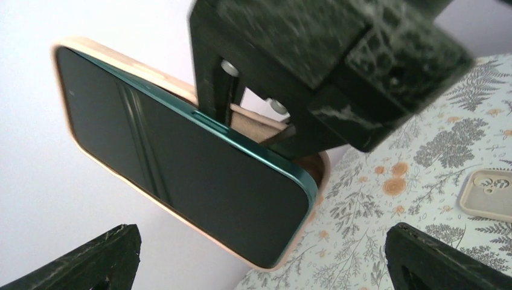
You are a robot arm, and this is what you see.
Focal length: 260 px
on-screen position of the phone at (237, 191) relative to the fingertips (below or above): Above.
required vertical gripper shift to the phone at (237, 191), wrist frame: Up by 4 millimeters.
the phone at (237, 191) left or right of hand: Left.
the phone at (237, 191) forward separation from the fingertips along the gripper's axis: 24 millimeters.
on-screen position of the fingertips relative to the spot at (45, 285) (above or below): Above.
